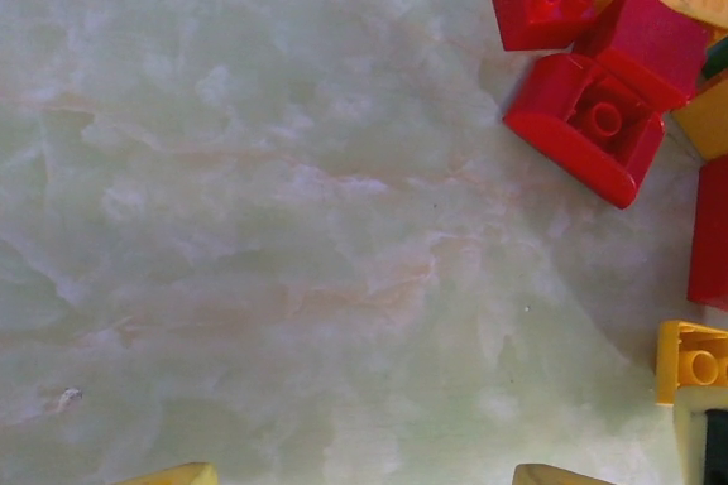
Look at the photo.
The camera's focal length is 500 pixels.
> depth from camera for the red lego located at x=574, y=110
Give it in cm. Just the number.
18.5
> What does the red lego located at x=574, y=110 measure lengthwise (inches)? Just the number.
2.3
